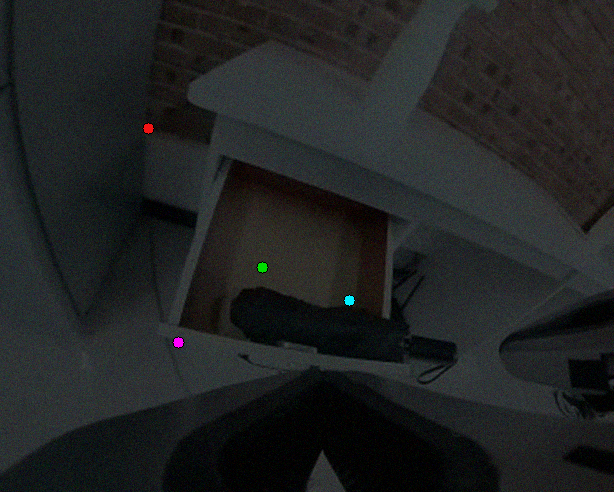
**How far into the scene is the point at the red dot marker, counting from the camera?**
32.8 inches.

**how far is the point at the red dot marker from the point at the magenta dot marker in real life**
27.8 inches.

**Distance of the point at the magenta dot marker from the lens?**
30.0 inches.

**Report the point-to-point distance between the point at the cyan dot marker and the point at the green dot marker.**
6.6 inches.

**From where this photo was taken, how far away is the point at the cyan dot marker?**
19.5 inches.

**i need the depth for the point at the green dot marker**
18.2 inches.

